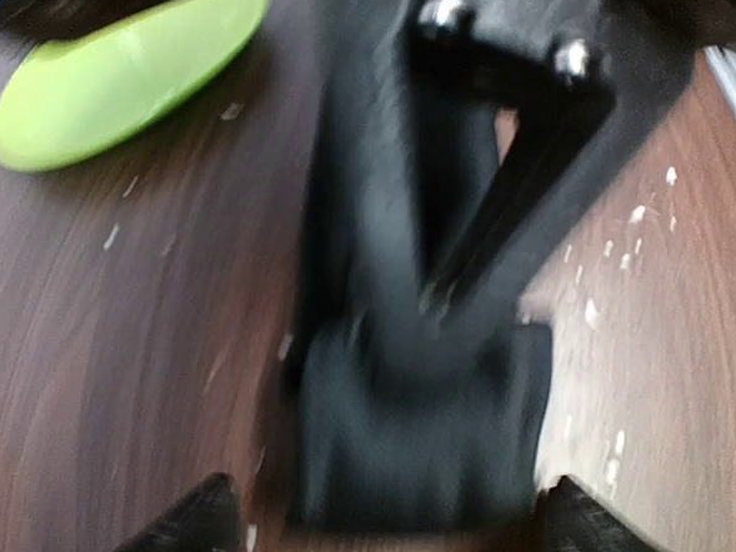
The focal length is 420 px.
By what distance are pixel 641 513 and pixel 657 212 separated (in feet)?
0.345

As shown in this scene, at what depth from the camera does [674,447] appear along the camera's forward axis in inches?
3.78

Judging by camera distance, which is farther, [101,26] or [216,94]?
[216,94]

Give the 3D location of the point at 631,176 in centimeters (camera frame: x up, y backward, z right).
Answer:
(3.9, -13.7, 10.1)

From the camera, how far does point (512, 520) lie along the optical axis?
92 millimetres

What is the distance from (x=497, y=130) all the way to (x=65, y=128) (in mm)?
190

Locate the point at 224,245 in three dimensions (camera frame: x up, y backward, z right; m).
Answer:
(0.010, -0.128, -0.046)

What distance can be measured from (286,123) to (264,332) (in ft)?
0.264

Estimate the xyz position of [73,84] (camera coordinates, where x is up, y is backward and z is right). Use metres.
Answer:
(0.101, -0.169, -0.156)

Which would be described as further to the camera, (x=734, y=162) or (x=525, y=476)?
(x=734, y=162)

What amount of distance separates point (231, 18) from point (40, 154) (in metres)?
0.105

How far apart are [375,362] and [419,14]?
0.184 ft

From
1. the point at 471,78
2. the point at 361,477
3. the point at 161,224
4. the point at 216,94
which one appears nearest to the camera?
the point at 471,78

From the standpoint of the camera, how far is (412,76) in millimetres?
71

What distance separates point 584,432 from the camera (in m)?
0.101

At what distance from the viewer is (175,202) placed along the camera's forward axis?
5.36 inches

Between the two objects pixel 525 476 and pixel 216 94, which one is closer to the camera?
pixel 525 476

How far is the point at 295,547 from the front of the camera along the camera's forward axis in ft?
0.300

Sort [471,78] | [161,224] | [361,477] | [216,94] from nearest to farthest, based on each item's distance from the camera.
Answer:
[471,78]
[361,477]
[161,224]
[216,94]

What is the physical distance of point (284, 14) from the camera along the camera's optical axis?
18.4 cm

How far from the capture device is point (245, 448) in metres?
0.103

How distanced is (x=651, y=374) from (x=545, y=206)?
8.2 centimetres

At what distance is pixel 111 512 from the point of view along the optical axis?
9.4 centimetres
